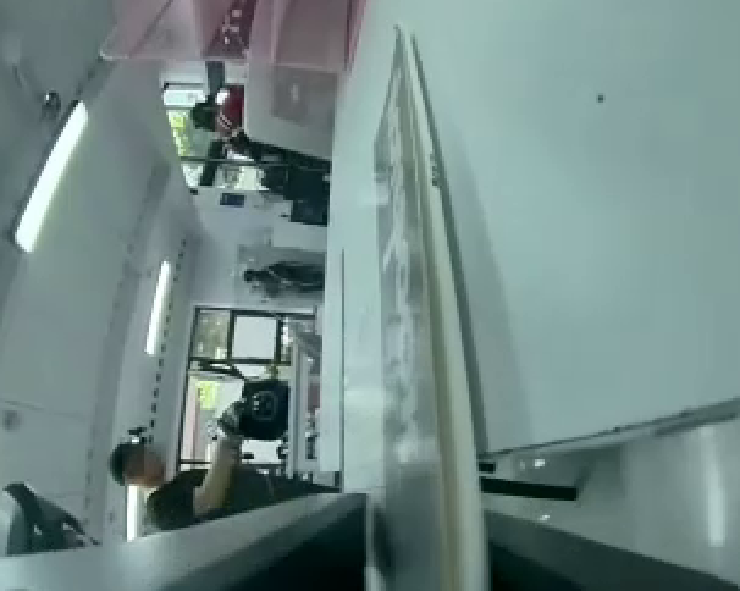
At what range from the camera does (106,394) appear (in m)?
3.394

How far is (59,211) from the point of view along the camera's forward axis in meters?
2.595

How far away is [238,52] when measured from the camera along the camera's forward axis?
350mm

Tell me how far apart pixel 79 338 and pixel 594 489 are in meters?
4.060

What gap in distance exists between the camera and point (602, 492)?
2.656 ft

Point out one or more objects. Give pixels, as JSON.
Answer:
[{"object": "notebook", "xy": [423, 318]}]

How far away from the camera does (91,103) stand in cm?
256.5

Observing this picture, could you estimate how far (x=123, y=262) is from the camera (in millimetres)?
3923

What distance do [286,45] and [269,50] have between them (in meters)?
0.019

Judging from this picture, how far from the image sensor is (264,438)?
1529 millimetres

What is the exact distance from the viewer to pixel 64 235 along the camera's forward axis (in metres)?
2.711

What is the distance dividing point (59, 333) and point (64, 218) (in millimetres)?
994

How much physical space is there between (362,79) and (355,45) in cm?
8.4

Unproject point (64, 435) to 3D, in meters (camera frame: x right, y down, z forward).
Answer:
(-2.808, 1.234, 2.698)

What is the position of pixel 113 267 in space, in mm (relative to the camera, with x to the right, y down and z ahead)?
(-2869, -344, 3697)
